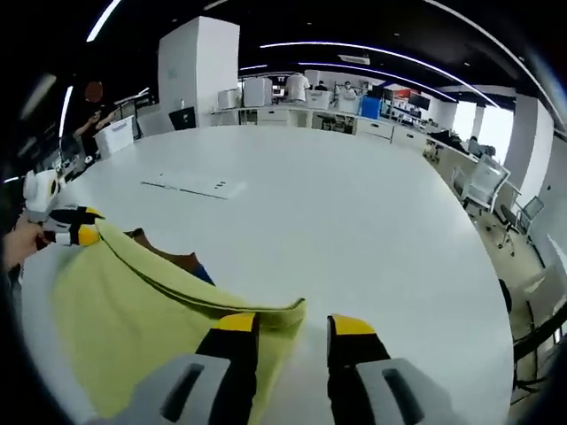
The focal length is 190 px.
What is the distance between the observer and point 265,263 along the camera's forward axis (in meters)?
0.179

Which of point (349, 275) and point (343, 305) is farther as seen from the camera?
point (349, 275)

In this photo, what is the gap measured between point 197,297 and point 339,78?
7.047 m

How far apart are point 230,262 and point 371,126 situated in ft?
6.529

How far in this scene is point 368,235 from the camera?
214 millimetres

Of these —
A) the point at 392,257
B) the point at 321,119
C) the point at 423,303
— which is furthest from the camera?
the point at 321,119

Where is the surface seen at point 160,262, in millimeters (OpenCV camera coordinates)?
(-124, 33, 143)

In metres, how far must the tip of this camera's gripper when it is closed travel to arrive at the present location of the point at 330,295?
0.035

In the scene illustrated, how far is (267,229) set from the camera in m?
0.218

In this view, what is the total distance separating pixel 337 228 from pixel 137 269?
235mm

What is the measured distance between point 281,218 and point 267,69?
700.4 centimetres

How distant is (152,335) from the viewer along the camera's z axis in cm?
10.3

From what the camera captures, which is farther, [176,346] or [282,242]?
[282,242]

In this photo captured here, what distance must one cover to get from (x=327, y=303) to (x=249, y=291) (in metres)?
0.068

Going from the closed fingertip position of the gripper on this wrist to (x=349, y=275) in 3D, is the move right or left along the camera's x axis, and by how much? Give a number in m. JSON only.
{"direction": "right", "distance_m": 0.045}

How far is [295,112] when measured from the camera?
1.980 meters

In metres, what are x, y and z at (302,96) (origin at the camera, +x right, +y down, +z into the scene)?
(0.250, -2.923, 3.379)

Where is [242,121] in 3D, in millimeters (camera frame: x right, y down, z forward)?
(-860, -1864, 2814)

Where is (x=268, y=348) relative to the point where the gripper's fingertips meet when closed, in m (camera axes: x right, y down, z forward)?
(-0.027, 0.030, -0.016)

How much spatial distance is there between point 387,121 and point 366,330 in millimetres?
2301

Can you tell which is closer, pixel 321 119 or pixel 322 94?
pixel 322 94

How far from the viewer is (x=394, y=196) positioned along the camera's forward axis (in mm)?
296

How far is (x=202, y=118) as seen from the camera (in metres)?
2.070

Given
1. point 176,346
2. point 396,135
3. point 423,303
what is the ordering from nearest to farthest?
point 176,346 < point 423,303 < point 396,135

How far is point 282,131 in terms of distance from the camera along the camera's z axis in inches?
25.54

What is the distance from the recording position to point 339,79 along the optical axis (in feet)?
15.305

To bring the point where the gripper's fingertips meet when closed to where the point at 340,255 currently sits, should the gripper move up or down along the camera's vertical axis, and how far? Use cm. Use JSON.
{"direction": "up", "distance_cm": 2.6}
